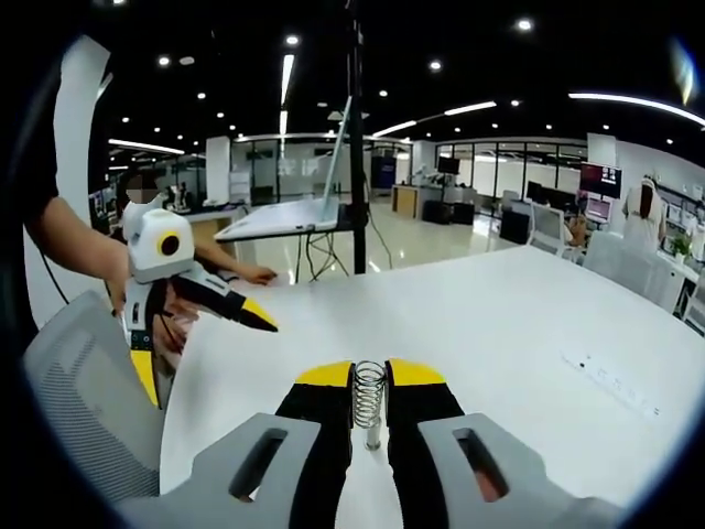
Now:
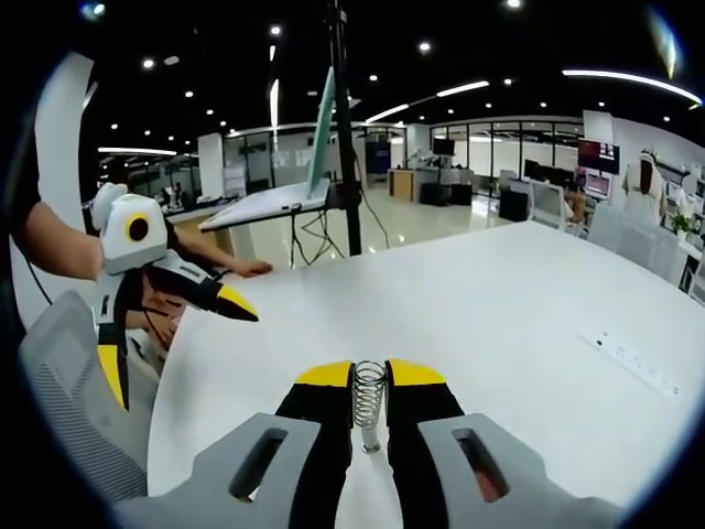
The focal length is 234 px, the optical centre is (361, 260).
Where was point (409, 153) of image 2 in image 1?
[414, 170]
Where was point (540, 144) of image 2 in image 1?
[544, 166]
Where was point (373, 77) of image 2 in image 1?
[383, 93]
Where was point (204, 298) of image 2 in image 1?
[227, 308]
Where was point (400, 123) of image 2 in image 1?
[407, 139]
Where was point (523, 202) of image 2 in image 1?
[524, 223]
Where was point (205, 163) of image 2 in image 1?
[212, 165]
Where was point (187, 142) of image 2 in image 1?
[196, 143]
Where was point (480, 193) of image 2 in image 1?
[482, 212]
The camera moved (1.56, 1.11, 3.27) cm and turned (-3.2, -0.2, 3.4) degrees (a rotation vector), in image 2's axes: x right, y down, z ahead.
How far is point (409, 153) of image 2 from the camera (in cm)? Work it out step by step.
Match in image 1: (414, 170)
Lens distortion: too large to triangulate
Depth by eye ≈ 561.6 cm
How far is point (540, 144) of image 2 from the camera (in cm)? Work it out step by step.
Match in image 1: (544, 166)
Lens distortion: too large to triangulate
Depth by eye ≈ 382.4 cm
